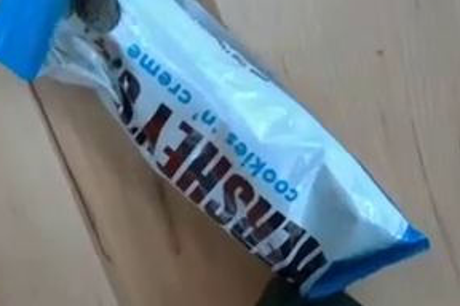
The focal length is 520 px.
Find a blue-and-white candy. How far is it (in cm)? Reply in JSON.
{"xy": [213, 147], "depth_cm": 8.0}
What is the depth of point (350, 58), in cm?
7.5
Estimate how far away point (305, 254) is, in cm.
8.2
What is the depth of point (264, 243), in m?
0.083
